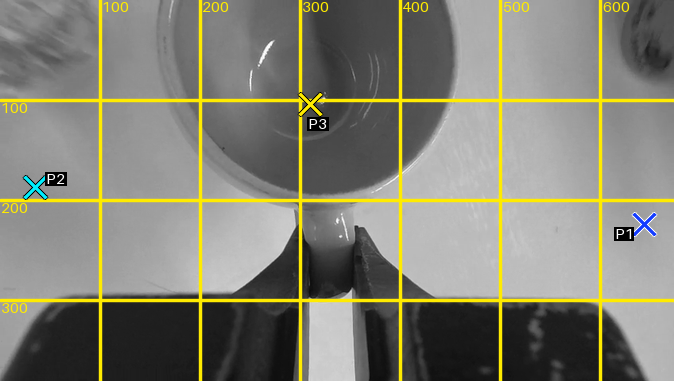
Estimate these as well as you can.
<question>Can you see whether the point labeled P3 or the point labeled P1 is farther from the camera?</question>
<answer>The point labeled P1</answer>
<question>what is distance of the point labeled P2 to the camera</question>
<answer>About 22.2 cm</answer>
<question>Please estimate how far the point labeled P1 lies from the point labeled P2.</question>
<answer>About 43.1 cm</answer>
